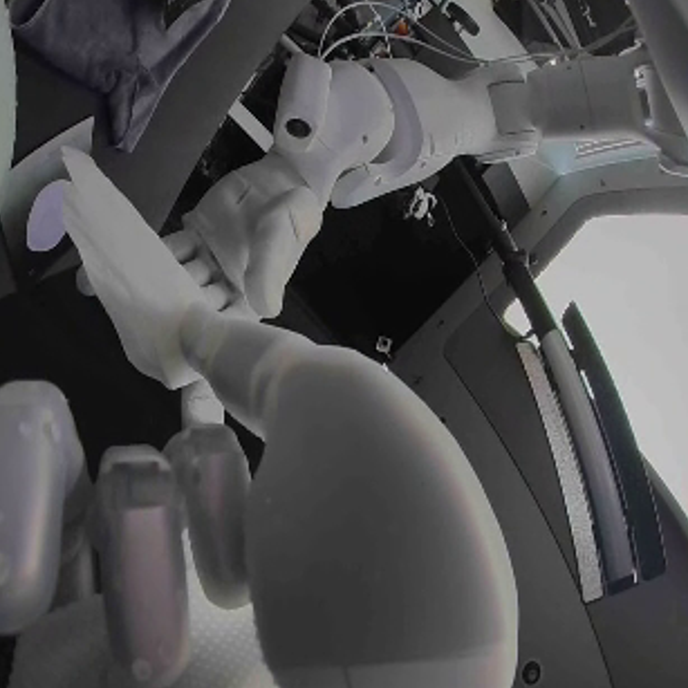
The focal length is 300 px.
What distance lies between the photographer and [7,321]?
42.1cm

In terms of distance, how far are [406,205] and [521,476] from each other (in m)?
1.806

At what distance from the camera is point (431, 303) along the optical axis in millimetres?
2908

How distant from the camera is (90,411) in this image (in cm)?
53.1

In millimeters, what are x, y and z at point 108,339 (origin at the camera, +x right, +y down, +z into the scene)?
(-669, -40, 694)

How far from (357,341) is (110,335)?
230.6cm

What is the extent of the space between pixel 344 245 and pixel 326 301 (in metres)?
0.432

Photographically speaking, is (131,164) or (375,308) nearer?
(131,164)

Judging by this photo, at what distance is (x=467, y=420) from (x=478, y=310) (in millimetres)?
907

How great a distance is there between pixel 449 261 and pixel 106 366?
2816 mm

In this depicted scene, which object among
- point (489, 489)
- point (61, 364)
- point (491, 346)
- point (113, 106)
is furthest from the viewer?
point (491, 346)

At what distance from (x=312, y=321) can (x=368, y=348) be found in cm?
64.2

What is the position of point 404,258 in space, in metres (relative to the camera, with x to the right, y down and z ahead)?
(0.559, -0.620, 2.768)

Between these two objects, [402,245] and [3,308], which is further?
[402,245]

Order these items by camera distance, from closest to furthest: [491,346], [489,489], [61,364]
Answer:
[61,364]
[489,489]
[491,346]

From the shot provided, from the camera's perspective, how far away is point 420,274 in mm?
2822

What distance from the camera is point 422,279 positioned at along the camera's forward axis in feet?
9.314

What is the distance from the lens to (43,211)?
0.225 m

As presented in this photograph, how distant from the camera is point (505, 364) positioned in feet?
6.310

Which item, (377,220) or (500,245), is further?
(377,220)

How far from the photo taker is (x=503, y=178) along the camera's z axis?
273.1 cm

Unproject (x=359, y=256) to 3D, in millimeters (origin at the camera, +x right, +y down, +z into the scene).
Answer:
(152, -620, 2710)

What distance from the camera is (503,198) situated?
2793 millimetres
